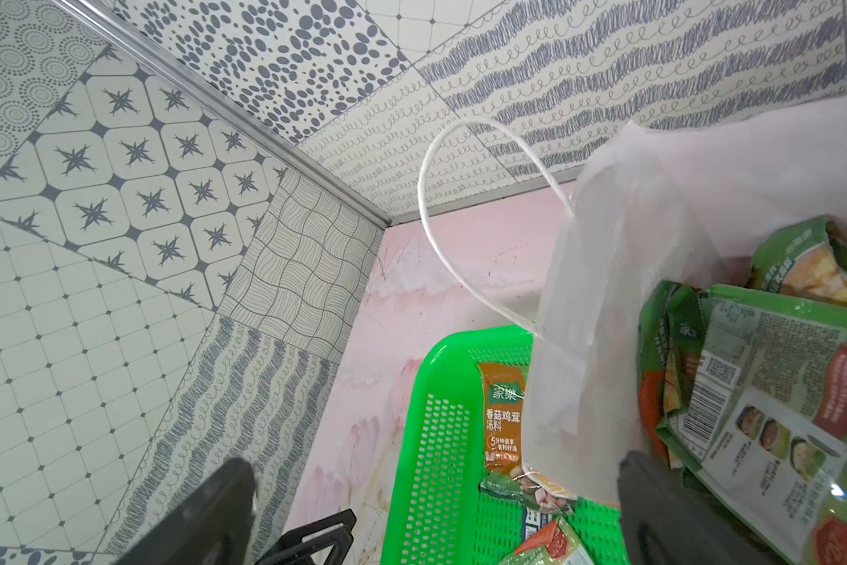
Which way should the packet near (831, 430) slide to reach the nearer side edge of the photo, left or right?
=> right
Would it be wrong to say the packet near (831, 430) is in the right half of the picture?
=> no
